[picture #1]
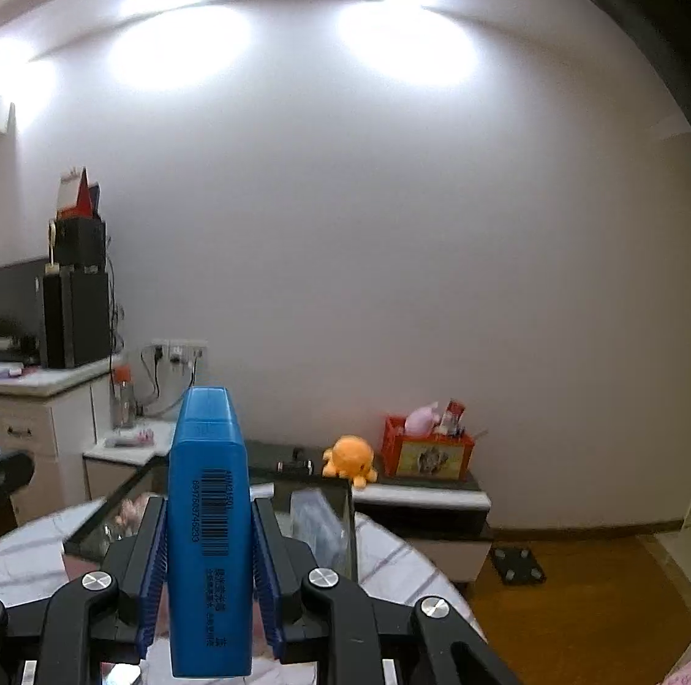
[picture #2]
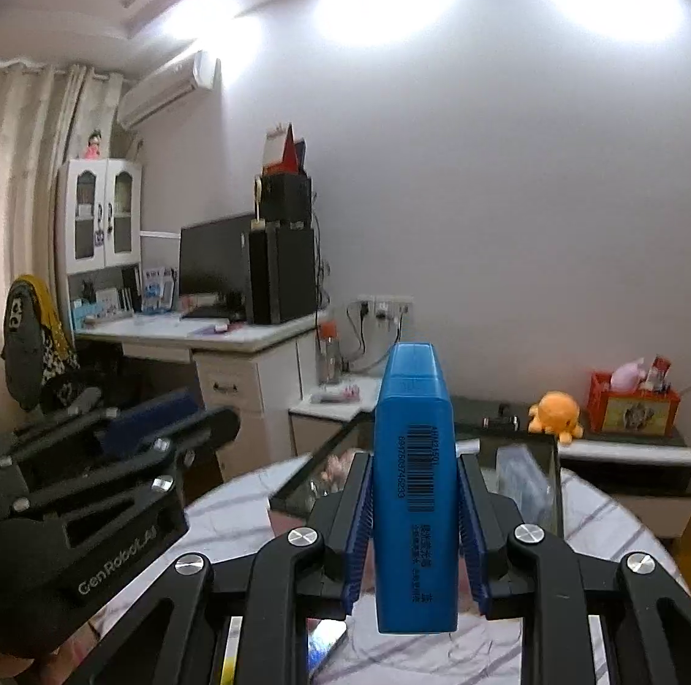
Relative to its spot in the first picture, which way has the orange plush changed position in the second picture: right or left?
Right.

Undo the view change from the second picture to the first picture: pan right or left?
Left.

